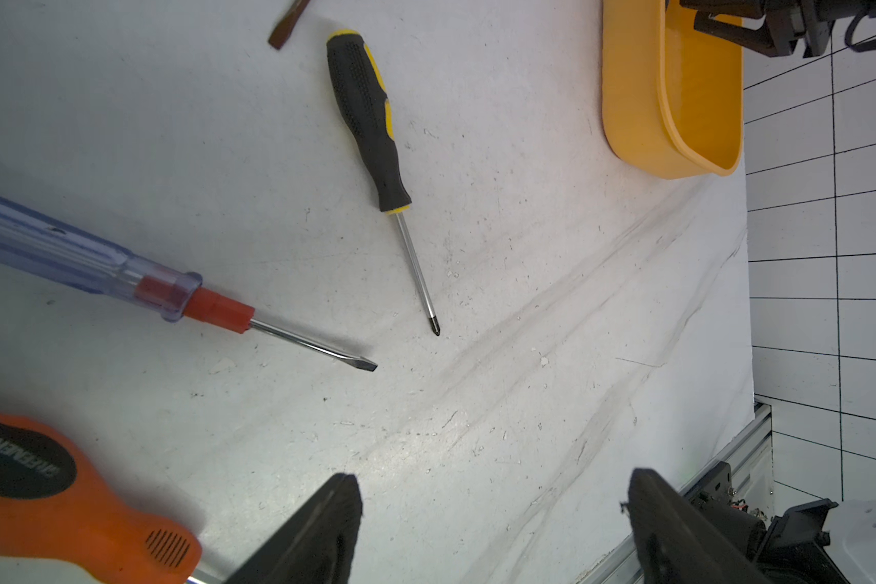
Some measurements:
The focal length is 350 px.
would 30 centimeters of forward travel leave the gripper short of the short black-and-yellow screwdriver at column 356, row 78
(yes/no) No
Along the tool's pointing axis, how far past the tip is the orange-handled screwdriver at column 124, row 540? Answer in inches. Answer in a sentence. The forward offset of the orange-handled screwdriver at column 124, row 540 from the gripper's fingertips along the approach axis is 0.4 inches.
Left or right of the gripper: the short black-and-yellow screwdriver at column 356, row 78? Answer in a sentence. Measured against the claw, the short black-and-yellow screwdriver at column 356, row 78 lies left.
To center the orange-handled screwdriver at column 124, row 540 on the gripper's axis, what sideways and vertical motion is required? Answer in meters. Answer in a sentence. To line the gripper up with the orange-handled screwdriver at column 124, row 540 in its own frame, it should move 0.129 meters to the left and 0.044 meters down.
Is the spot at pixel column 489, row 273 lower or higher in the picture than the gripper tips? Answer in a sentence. The spot at pixel column 489, row 273 is higher in the picture.
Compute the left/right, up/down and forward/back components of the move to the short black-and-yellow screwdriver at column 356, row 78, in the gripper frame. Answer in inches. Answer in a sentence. The TCP reaches the short black-and-yellow screwdriver at column 356, row 78 after a tool-frame translation of 2.4 inches to the left, 3.8 inches up and 5.1 inches forward.
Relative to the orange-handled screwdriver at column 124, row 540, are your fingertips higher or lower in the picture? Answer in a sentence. In the picture, the fingertips appear higher than the orange-handled screwdriver at column 124, row 540.
